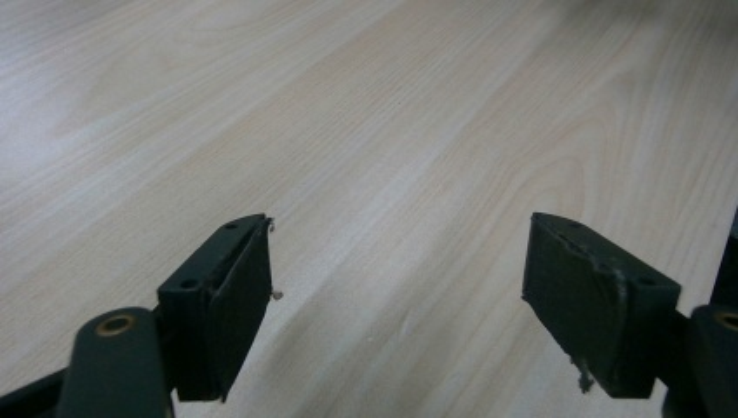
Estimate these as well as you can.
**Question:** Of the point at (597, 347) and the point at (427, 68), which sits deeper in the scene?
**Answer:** the point at (427, 68)

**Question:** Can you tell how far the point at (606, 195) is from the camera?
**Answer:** 15.5 centimeters

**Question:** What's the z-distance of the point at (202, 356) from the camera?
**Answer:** 6.4 centimeters

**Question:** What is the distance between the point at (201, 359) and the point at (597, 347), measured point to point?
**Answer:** 7.1 centimeters

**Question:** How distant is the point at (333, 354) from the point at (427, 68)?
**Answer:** 14.5 centimeters

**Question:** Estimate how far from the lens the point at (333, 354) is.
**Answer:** 11.7 centimeters

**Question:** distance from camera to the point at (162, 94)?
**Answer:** 17.5 centimeters

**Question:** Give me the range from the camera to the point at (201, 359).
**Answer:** 6.4 centimeters

